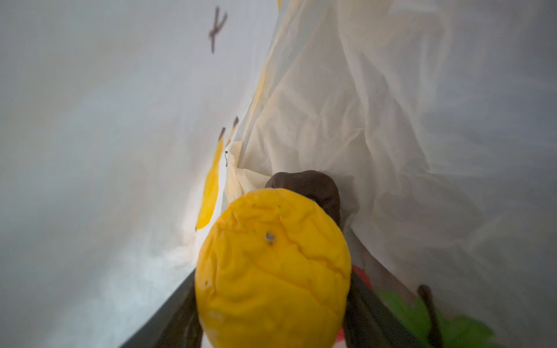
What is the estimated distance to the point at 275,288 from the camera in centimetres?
6.7

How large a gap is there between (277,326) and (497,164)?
119mm

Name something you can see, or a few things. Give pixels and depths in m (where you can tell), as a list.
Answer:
- orange tangerine [271,265]: 0.070 m
- strawberry [359,273]
- bag [361,120]
- dark brown fruit [313,187]

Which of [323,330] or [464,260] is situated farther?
[464,260]

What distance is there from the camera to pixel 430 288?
0.103 m

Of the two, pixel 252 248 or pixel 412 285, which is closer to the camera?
pixel 252 248

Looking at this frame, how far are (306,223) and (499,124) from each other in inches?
4.11

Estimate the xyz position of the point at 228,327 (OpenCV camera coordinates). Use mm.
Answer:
(-16, 50, 66)

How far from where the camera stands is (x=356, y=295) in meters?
0.085

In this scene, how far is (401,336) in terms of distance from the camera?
6.3 cm

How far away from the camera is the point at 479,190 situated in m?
0.096

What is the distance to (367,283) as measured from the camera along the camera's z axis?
0.124 m

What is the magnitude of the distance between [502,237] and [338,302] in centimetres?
8.2

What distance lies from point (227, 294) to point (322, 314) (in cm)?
3.4

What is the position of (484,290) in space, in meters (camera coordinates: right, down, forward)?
(0.096, 0.052, 0.089)

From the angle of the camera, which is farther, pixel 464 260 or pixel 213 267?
pixel 464 260

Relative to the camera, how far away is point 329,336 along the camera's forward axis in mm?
70

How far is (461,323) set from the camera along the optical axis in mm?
92
